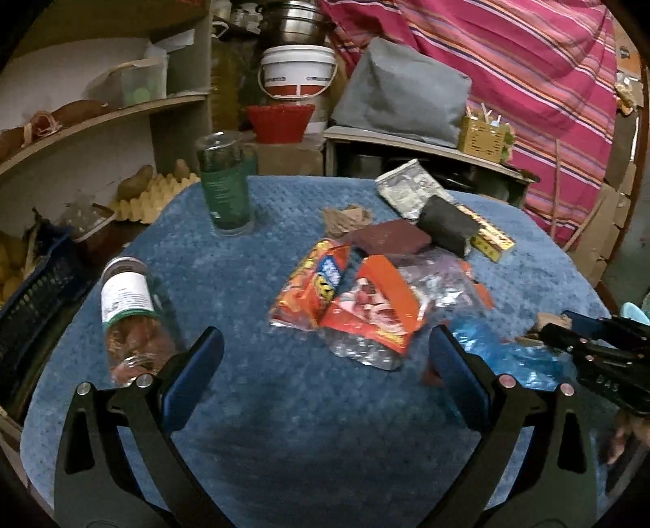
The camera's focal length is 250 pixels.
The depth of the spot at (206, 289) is 23 cm.
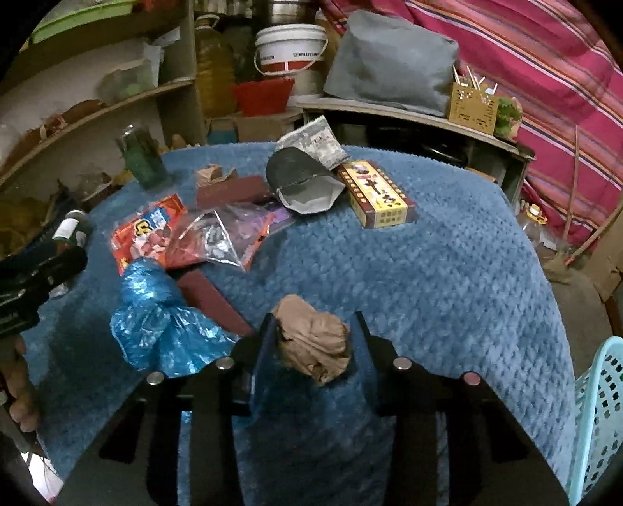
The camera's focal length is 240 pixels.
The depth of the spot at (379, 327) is 15 cm.
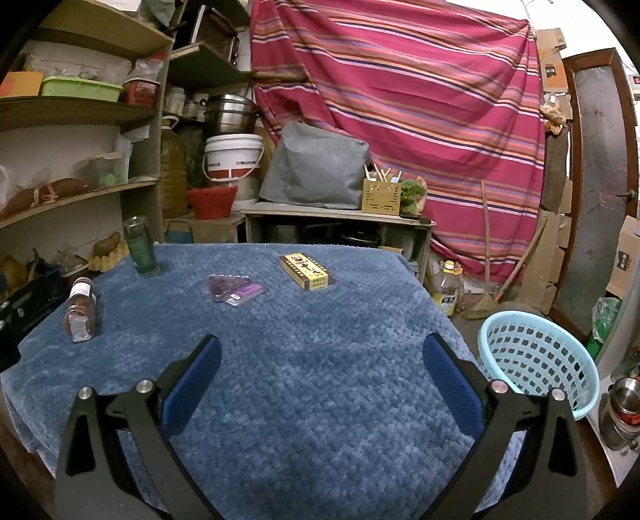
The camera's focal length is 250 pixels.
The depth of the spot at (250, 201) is 115 cm.
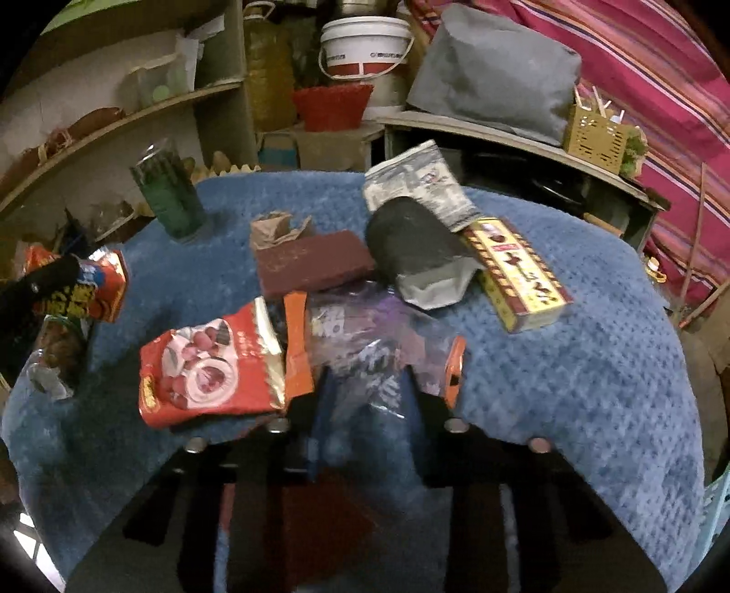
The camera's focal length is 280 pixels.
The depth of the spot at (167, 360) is 14 cm.
